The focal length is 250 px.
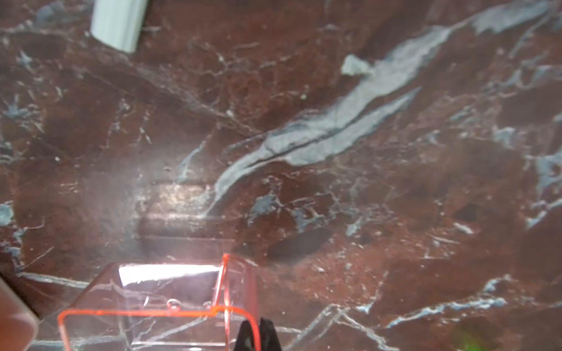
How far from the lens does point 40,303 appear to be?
11.5cm

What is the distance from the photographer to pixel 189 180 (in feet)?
0.31

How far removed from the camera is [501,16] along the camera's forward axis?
84mm

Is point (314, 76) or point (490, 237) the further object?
point (490, 237)

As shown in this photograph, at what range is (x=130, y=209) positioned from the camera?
0.10 metres

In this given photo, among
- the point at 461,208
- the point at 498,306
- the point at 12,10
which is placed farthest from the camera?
the point at 498,306

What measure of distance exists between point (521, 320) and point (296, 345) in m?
0.12

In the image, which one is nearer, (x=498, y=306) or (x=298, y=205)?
(x=298, y=205)

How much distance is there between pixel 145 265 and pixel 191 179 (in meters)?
0.05

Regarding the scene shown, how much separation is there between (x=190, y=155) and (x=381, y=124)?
0.07 m

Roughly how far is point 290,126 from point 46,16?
82 millimetres

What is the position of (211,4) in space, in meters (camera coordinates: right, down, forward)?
(-0.021, -0.047, 0.075)

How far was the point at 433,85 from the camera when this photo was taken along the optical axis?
0.294ft

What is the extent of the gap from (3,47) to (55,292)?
105 mm

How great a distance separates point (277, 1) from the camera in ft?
0.25

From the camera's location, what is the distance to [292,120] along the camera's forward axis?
9.0 cm

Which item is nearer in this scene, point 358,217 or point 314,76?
point 314,76

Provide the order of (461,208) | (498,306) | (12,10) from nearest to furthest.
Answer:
(12,10), (461,208), (498,306)

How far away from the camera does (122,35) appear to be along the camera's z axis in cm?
6.7

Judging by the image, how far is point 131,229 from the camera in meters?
0.10

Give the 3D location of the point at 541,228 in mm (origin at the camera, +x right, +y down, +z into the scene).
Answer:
(109, 22, 117)

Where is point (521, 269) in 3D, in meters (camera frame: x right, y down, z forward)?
(0.109, 0.041, 0.126)

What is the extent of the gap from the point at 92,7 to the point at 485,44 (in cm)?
11.9
